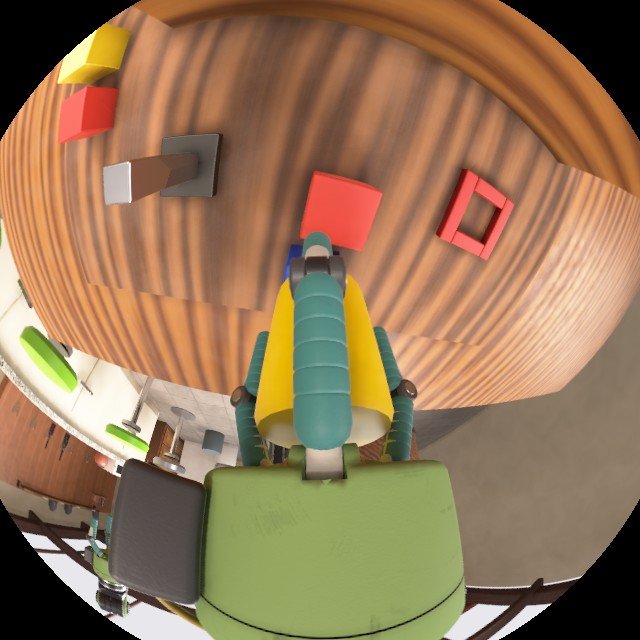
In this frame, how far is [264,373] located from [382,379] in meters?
0.053

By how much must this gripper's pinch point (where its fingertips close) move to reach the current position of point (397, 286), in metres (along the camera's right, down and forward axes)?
(0.090, -0.038, 0.111)

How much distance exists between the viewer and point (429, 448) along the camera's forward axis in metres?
3.683

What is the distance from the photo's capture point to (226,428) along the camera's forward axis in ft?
8.739

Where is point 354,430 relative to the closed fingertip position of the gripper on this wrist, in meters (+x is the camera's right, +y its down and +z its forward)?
(0.015, 0.051, -0.042)

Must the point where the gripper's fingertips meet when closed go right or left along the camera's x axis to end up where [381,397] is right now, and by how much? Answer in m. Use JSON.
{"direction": "right", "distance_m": 0.024}

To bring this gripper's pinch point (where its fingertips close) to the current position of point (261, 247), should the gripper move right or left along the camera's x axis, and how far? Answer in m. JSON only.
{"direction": "left", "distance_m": 0.059}

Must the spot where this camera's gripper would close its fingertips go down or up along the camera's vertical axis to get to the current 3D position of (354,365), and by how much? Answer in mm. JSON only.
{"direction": "down", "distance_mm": 19}

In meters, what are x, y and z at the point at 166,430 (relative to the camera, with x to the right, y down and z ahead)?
(-2.565, 1.846, 2.743)

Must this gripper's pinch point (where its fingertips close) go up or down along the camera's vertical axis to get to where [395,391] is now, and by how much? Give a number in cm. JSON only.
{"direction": "down", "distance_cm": 4.1}

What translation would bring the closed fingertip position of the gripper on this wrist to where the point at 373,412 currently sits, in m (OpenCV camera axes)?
(0.020, 0.037, -0.054)

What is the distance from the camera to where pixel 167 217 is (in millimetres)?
176

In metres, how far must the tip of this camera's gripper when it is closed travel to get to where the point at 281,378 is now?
0.056

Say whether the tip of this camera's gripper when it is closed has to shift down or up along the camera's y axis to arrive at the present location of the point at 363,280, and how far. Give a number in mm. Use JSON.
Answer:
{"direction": "up", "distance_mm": 42}

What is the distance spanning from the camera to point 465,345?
350 mm

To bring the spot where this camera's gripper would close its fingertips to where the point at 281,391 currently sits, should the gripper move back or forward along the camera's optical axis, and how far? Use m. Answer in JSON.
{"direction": "back", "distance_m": 0.053}

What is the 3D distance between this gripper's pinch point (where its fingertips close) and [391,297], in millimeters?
151

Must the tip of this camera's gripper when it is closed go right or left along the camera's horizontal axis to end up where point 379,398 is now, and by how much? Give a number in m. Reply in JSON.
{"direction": "right", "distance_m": 0.023}

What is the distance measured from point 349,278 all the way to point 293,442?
0.108m

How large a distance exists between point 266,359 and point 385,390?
5.8 centimetres
